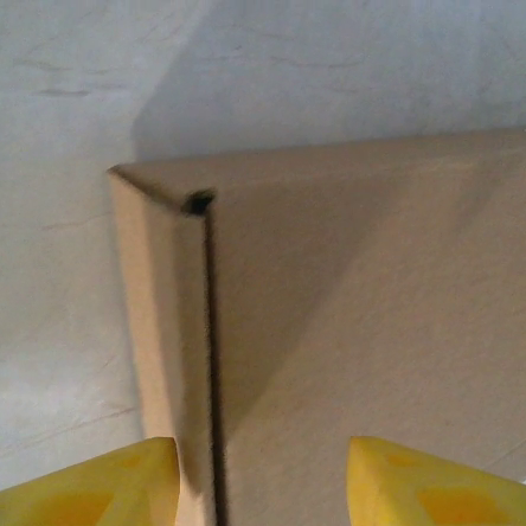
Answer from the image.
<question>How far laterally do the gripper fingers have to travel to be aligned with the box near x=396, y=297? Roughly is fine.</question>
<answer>Right: 32 millimetres.</answer>
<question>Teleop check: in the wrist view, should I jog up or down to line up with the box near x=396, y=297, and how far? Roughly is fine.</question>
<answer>Up: 21 millimetres.</answer>
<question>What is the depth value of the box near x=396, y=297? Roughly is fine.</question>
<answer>110 millimetres.</answer>
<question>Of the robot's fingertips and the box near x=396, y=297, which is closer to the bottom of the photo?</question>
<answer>The robot's fingertips.</answer>
